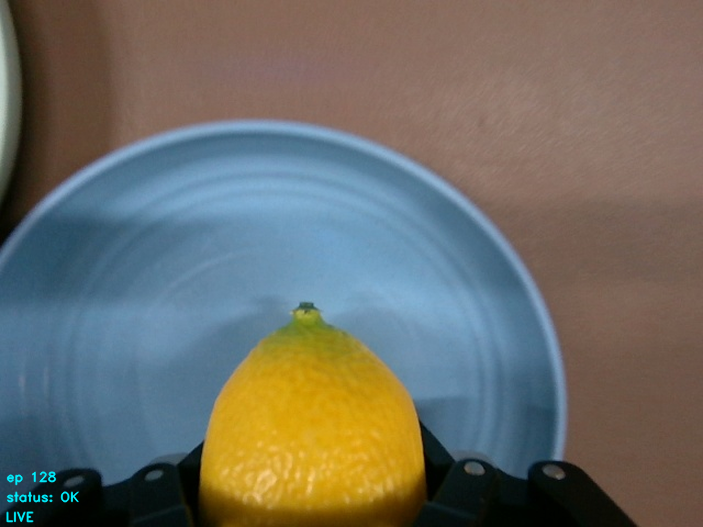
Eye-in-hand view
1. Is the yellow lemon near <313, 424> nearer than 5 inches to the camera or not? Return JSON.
{"estimate": true}
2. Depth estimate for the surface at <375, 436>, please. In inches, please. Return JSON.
{"estimate_in": 3.8}
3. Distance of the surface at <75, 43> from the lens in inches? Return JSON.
{"estimate_in": 5.7}
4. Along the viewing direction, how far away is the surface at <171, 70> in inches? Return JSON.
{"estimate_in": 5.7}
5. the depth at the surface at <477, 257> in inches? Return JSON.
{"estimate_in": 5.3}
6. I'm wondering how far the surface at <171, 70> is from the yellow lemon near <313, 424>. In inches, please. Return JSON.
{"estimate_in": 5.0}
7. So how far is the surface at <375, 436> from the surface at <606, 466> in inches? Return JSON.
{"estimate_in": 5.1}
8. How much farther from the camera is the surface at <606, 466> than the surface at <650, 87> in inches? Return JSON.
{"estimate_in": 0.9}
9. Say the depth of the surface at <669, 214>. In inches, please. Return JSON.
{"estimate_in": 6.1}
